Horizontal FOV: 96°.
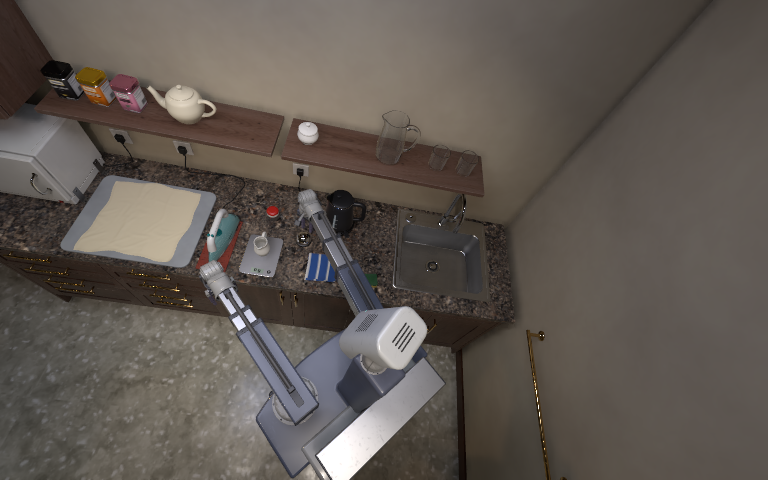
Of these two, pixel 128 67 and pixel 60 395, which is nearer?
pixel 128 67

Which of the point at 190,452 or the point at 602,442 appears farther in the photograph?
the point at 190,452

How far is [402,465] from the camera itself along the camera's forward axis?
2.19 meters

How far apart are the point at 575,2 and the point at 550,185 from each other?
33.66 inches

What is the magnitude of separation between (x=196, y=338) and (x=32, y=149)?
138.7 centimetres

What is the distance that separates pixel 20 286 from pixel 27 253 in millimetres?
949

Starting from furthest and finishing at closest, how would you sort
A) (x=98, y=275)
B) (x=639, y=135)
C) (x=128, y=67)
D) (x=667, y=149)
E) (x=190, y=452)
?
(x=190, y=452), (x=98, y=275), (x=128, y=67), (x=639, y=135), (x=667, y=149)

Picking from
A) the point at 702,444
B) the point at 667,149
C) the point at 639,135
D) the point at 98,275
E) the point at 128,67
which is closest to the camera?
the point at 702,444

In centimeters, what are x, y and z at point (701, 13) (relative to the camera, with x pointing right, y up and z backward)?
(100.2, 71.5, -110.0)

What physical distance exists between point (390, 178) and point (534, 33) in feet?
2.40

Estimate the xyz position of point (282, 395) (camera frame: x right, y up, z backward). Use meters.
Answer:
(-0.298, -0.457, -1.024)

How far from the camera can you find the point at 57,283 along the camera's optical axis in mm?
2030

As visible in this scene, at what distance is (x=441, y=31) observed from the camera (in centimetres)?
121.1

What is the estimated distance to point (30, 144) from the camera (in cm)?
144.1

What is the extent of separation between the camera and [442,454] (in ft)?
7.44

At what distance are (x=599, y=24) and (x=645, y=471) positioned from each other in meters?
1.40

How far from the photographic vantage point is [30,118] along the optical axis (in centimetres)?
150.4

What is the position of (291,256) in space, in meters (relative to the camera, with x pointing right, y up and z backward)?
(-0.472, -0.084, -1.778)

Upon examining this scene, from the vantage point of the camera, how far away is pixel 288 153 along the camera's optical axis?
4.815 ft

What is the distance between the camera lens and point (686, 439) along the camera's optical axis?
934 millimetres

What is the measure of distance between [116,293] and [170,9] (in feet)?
5.47

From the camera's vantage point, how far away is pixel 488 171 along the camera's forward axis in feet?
5.82
